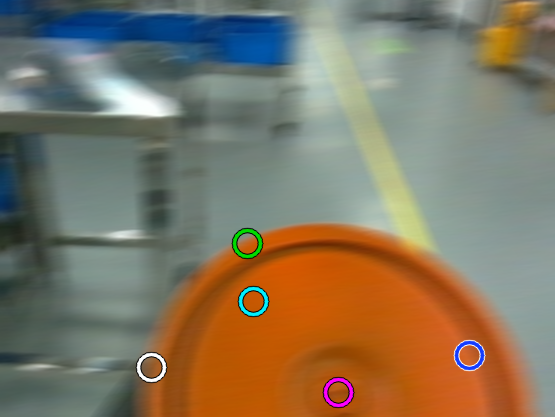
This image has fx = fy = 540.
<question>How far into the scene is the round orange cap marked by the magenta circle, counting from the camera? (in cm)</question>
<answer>6.7</answer>
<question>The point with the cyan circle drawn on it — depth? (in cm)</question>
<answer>6.8</answer>
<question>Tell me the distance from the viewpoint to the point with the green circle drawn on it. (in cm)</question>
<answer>7.0</answer>
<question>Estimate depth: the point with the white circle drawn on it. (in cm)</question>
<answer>6.8</answer>
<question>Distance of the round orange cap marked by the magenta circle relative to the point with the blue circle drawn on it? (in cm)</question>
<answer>1.7</answer>
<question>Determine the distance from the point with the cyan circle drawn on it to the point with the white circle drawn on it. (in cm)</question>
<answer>1.6</answer>
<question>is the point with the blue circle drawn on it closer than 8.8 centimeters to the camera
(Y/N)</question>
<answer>Y.</answer>
